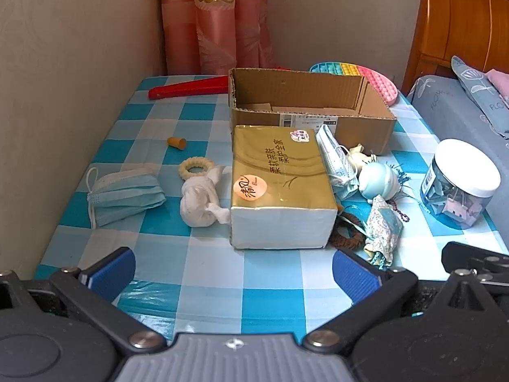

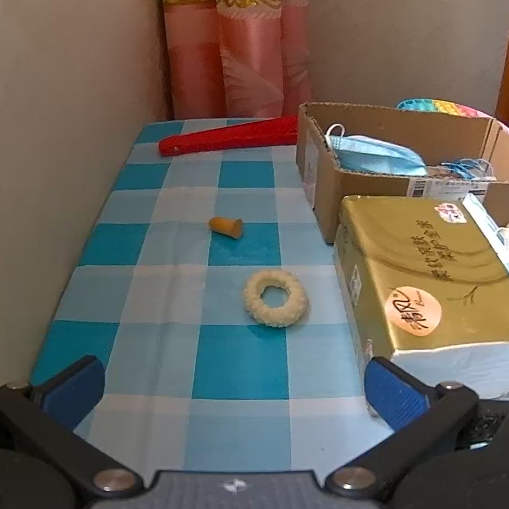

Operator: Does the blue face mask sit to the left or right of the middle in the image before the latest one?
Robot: left
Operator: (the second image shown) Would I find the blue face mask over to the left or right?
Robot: right
